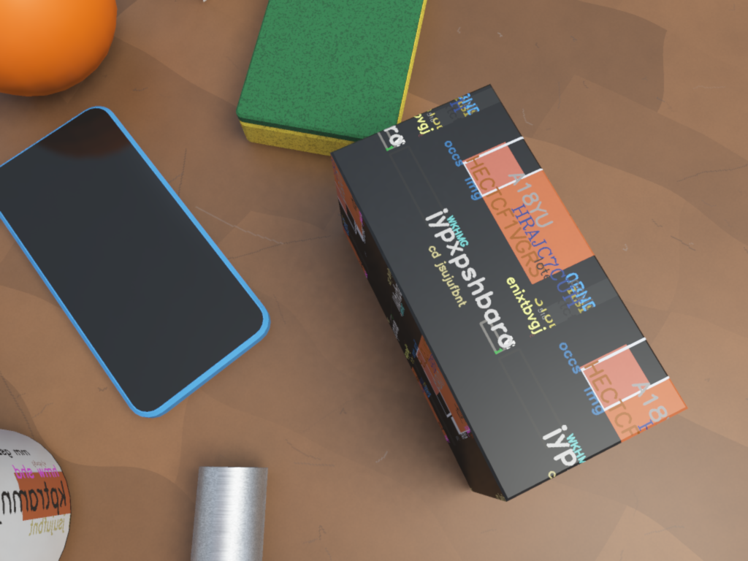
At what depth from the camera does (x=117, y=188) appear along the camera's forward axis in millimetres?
287

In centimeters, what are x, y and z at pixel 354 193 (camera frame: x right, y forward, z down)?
(-0.7, 21.0, -2.9)

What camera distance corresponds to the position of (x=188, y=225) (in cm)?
28.1

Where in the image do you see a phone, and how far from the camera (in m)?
(128,262), 0.277 m

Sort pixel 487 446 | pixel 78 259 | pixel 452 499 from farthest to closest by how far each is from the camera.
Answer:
pixel 78 259
pixel 452 499
pixel 487 446

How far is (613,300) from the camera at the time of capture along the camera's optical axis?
0.199 m

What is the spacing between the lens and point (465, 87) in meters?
0.309

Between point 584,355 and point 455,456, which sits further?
point 455,456

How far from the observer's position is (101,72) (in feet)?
1.031

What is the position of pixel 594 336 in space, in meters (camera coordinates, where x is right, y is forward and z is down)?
(0.069, 0.196, 0.018)

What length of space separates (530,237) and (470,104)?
0.053 metres

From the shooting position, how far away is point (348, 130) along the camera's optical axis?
0.275 meters

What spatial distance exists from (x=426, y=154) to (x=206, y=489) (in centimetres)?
14.7

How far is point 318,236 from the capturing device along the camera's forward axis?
28.8cm

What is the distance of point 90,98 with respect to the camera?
1.017 feet

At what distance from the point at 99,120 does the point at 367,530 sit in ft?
0.731

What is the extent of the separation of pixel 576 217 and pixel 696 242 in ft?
0.179

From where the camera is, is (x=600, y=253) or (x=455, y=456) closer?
(x=455, y=456)
